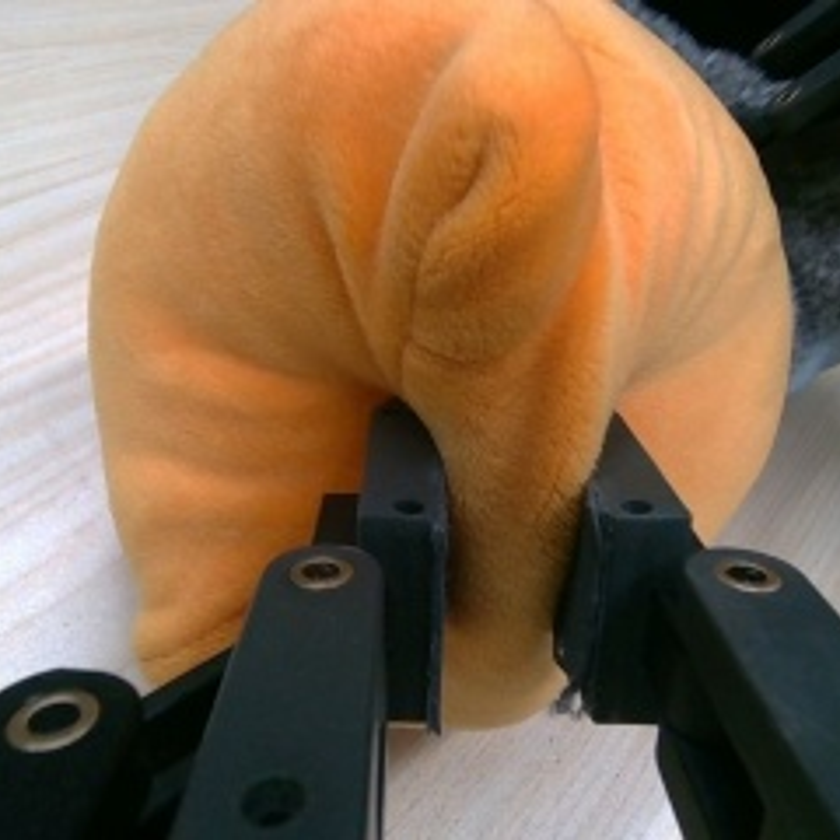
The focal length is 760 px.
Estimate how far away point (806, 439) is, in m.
0.237
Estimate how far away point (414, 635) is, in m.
0.078
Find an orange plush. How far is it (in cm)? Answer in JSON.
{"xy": [442, 211], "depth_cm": 7.3}
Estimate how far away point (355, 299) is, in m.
0.081
